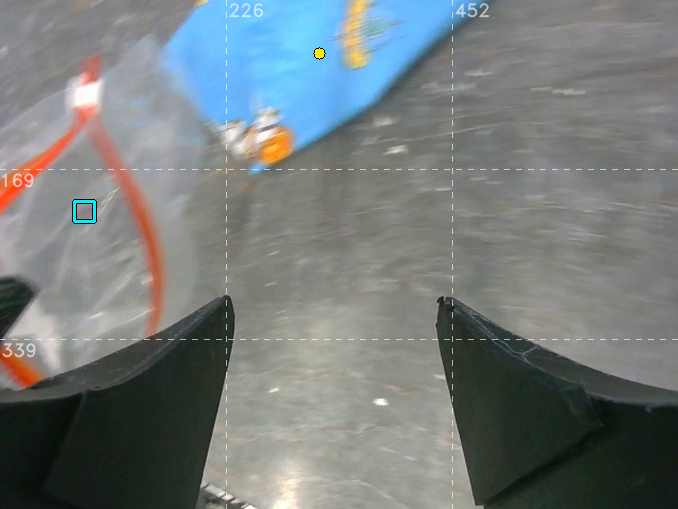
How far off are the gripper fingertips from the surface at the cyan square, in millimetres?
387 mm.

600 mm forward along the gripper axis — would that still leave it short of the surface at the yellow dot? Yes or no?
No.

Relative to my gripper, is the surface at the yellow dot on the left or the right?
Left.

